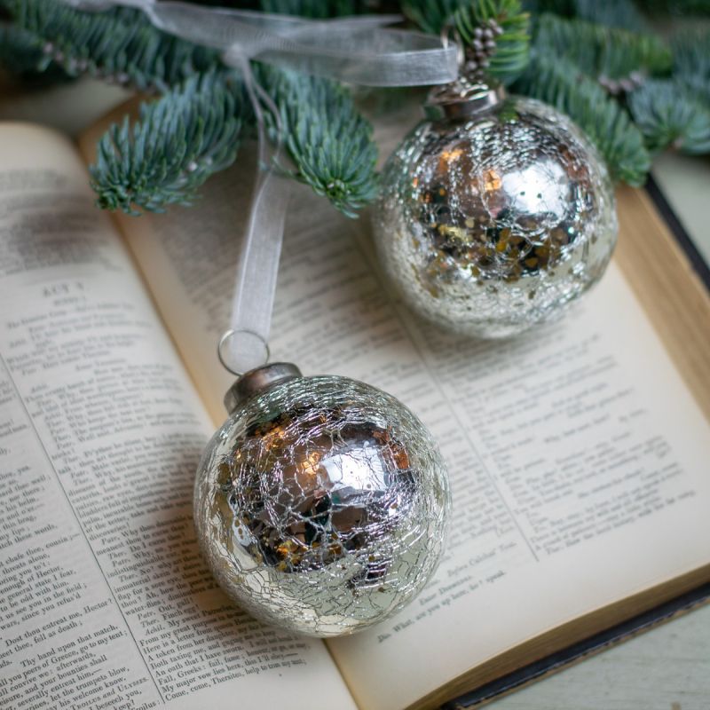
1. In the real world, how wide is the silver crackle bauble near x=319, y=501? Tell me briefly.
About 6.8 cm across.
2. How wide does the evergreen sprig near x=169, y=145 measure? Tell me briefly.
Probably around 3.0 cm.
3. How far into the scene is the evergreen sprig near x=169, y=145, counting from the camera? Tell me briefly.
Estimated at 35.2 cm.
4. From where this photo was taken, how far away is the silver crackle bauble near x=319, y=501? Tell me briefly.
That's 30.1 cm.
